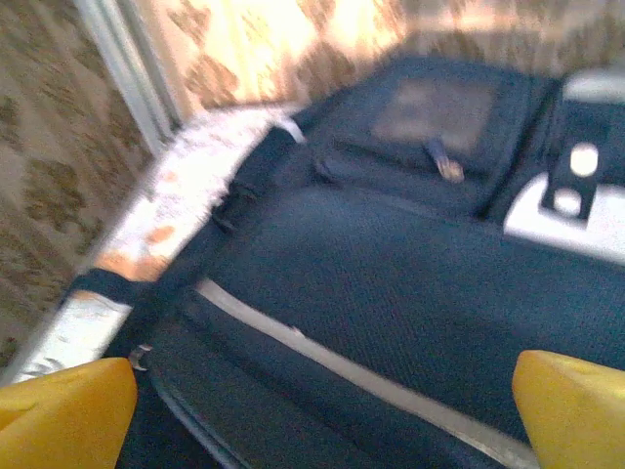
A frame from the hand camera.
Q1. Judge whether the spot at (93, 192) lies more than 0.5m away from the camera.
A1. Nope.

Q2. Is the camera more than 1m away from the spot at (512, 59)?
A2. Nope.

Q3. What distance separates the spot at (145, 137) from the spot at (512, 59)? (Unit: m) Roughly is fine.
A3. 0.44m.

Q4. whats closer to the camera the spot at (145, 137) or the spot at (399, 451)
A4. The spot at (399, 451).

